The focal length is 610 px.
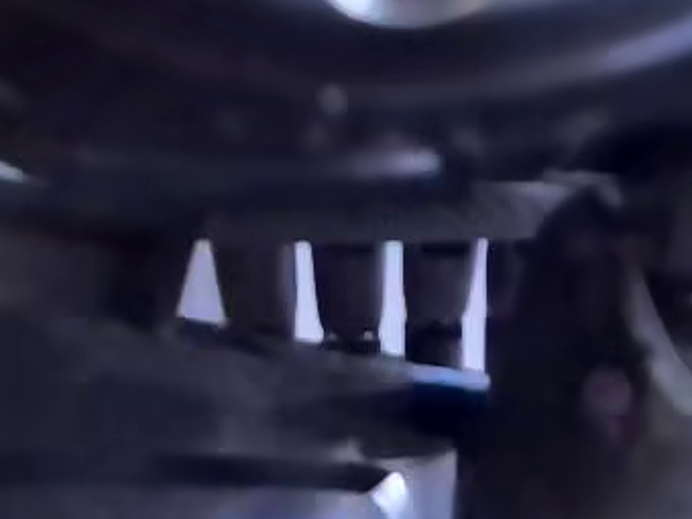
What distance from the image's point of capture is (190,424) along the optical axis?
0.274 feet

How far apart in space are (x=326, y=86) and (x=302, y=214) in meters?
0.021

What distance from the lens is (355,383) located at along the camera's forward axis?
9.1 cm

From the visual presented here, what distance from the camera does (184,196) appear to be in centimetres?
6.5

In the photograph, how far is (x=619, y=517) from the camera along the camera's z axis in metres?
0.059

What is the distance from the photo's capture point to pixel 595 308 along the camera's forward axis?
60 mm

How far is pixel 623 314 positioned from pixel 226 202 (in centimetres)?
4.2

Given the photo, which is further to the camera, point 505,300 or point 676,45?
point 505,300

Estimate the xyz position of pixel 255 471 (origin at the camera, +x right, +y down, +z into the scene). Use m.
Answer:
(-0.014, 0.032, 0.088)

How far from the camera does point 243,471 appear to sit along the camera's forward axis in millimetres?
87

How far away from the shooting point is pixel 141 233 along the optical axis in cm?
7.3

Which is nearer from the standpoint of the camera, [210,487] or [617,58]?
[617,58]

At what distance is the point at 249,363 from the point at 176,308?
1.3cm

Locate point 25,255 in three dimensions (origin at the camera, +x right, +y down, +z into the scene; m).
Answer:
(-0.035, 0.000, 0.069)

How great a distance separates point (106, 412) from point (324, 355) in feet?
0.100

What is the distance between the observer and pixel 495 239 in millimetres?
81

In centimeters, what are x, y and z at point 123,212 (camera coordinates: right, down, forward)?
(-2.3, -0.4, 6.7)

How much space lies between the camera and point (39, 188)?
0.063 metres
